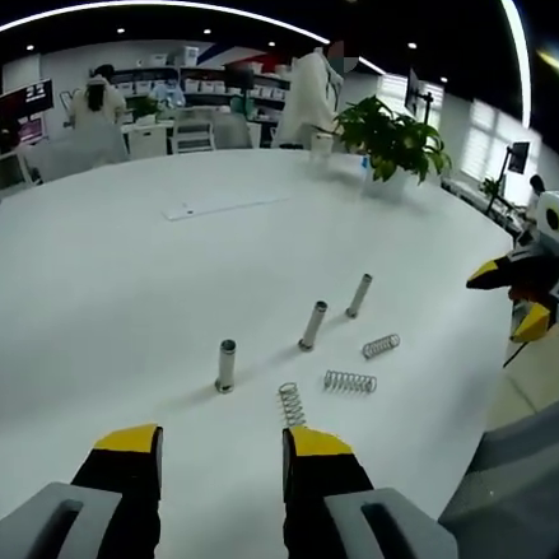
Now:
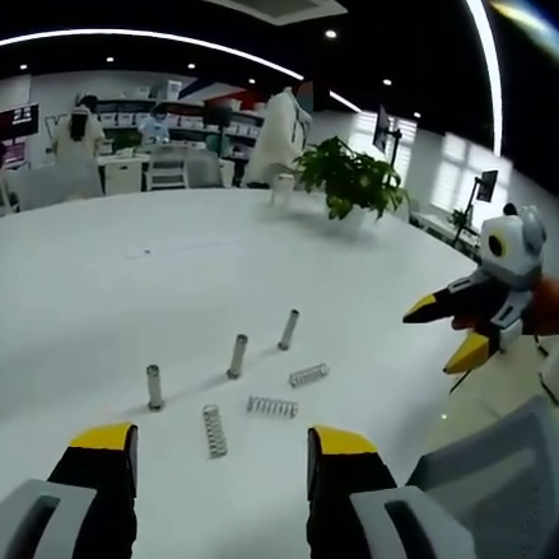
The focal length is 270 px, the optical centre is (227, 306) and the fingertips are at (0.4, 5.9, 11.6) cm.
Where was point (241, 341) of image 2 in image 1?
[320, 309]
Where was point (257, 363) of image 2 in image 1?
[328, 333]
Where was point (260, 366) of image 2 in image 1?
[331, 336]
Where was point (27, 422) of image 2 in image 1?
[67, 414]
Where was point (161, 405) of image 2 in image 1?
[230, 385]
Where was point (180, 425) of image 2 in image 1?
[252, 406]
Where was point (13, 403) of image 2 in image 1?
[49, 392]
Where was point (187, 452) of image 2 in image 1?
[262, 435]
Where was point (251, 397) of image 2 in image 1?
[329, 372]
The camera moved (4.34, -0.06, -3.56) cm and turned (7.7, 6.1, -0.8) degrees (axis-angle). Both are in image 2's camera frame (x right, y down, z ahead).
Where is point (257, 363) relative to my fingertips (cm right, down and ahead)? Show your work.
Same point in image 1: (328, 333)
Lens distortion: too large to triangulate
Depth ~ 32.5 cm
Right of the camera ~ 3.7 cm
Down from the camera ~ 7.0 cm
Offset = (right, down, depth) - fingertips = (3.7, 7.0, 32.5) - (0.4, 5.9, 11.6) = (3.3, 1.1, 20.9) cm
Between the fingers? no
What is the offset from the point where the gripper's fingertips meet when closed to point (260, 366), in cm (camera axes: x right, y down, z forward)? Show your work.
Same point in image 1: (331, 336)
Lens distortion: too large to triangulate
Depth ~ 32.1 cm
Right of the camera ~ 4.0 cm
Down from the camera ~ 7.3 cm
Offset = (right, down, depth) - fingertips = (4.0, 7.3, 32.1) - (0.4, 5.9, 11.6) = (3.6, 1.4, 20.5) cm
Between the fingers? no
